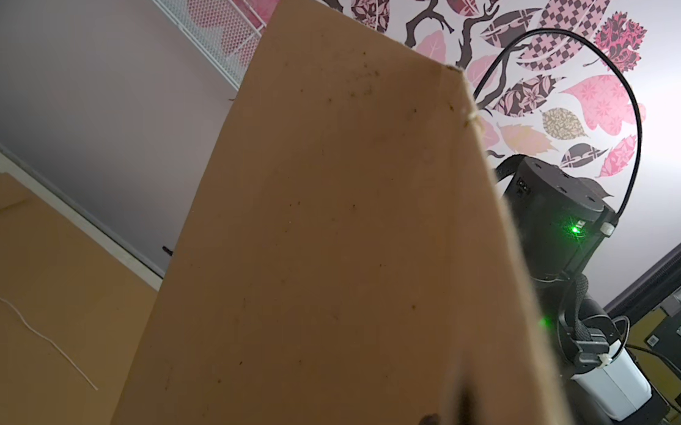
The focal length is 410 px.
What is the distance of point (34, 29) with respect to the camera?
65.7 cm

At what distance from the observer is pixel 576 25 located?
0.54 metres

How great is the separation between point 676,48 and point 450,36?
1.166 ft

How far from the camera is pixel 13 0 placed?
649 millimetres

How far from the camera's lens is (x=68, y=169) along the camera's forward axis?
71.3 cm

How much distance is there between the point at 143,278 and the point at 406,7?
0.51 meters

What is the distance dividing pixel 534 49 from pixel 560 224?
0.45m

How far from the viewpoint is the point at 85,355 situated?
1.724ft

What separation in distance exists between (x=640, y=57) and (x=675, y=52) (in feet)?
0.19

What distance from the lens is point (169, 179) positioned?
0.70 meters

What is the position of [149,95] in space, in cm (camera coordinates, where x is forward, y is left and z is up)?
(66.6, 25.7, 15.7)

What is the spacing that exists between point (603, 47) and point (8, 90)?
845 mm

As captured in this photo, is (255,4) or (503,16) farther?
(255,4)

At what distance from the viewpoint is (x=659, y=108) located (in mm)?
554

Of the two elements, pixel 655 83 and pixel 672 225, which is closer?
pixel 655 83

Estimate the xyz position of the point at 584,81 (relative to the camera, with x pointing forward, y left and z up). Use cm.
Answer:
(56.4, -37.7, 19.3)

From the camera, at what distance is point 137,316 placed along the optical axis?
60.4cm

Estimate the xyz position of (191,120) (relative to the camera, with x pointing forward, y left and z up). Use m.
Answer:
(0.669, 0.204, 0.127)

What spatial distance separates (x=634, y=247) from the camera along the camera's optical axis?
628 mm

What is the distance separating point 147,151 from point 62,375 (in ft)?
1.02
